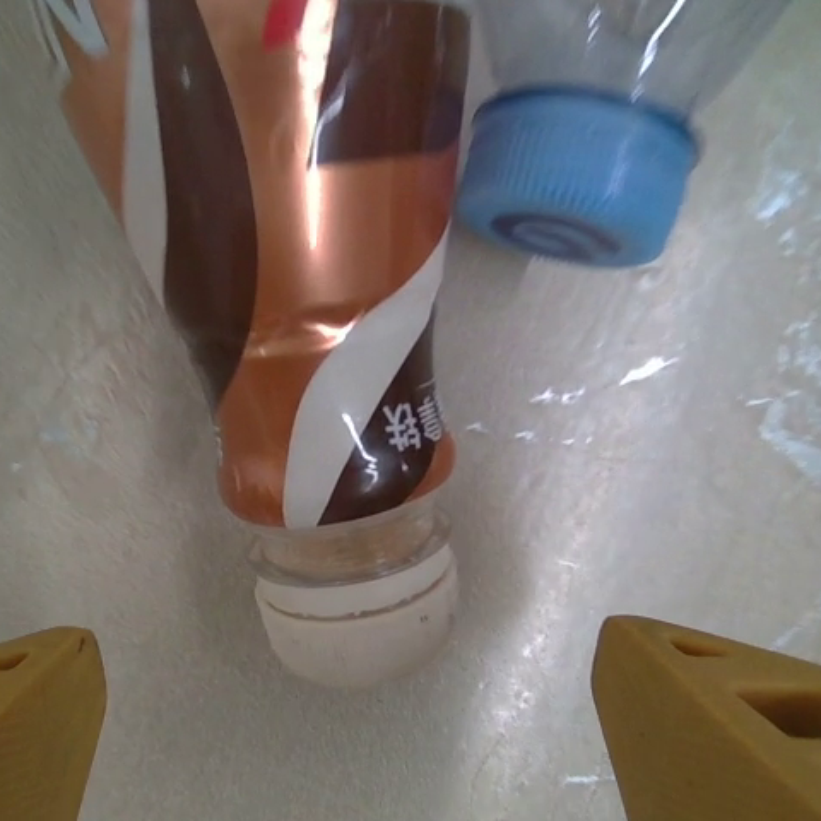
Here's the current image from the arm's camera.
Input: Would the blue cap seen at [577, 171] be in the half of this photo touching the neighbouring image if the neighbour went on the right?
Output: yes
Input: Would it be wrong to say the blue cap seen at [577, 171] is in the right half of the picture?
Output: no
